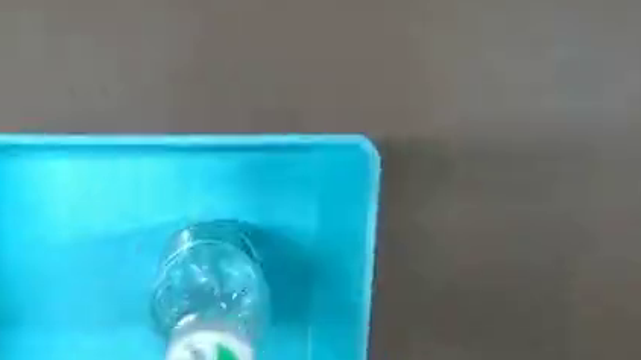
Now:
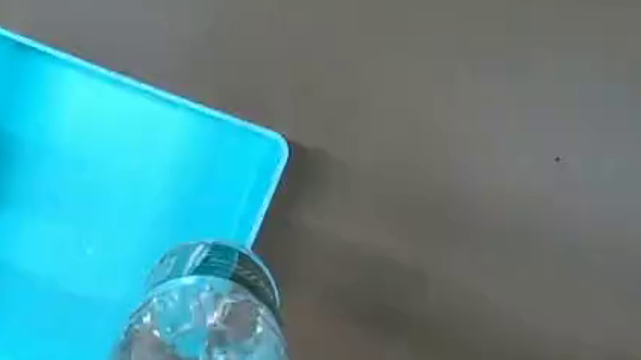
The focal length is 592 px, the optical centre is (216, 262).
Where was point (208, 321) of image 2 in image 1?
moved
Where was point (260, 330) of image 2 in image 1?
moved
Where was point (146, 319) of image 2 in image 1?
moved
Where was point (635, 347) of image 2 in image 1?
out of view
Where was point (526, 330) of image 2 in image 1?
out of view
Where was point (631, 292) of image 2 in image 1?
out of view
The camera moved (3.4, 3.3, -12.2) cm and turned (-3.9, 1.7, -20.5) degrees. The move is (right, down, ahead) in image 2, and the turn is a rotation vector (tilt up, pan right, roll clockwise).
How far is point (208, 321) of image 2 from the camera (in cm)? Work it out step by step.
Same point in image 1: it moved, so can't triangulate
Depth ~ 18.5 cm
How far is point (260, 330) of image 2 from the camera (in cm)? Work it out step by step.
Same point in image 1: it moved, so can't triangulate
Depth ~ 18.5 cm
